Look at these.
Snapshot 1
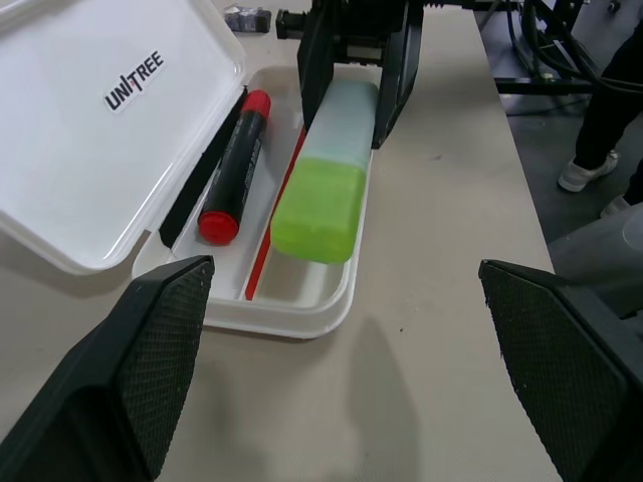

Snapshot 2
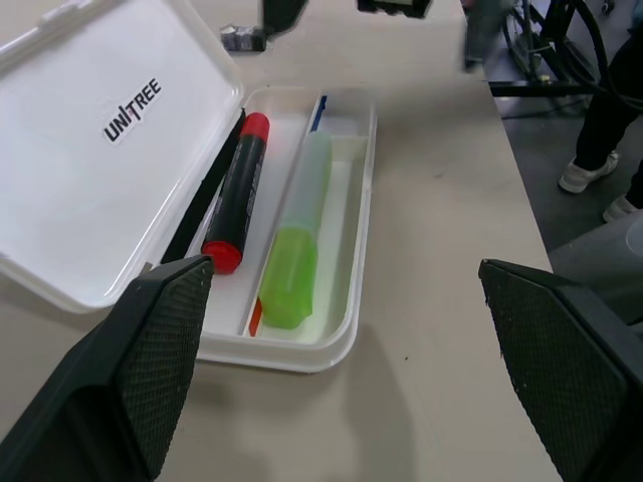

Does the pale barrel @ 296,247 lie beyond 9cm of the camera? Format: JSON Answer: {"estimate": true}
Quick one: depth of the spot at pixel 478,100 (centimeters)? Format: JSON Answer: {"estimate_cm": 27.6}
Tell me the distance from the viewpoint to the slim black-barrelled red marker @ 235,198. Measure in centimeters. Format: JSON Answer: {"estimate_cm": 19.5}
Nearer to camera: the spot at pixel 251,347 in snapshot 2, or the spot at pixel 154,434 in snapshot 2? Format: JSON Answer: {"estimate": "spot at pixel 154,434 in snapshot 2"}
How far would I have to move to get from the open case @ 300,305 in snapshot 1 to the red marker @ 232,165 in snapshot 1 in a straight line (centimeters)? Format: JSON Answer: {"estimate_cm": 8.4}
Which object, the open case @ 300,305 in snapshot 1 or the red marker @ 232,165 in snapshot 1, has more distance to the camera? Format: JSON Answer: {"estimate": "red marker"}
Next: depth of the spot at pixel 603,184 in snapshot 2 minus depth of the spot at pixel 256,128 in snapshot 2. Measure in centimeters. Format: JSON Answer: {"estimate_cm": 86.6}
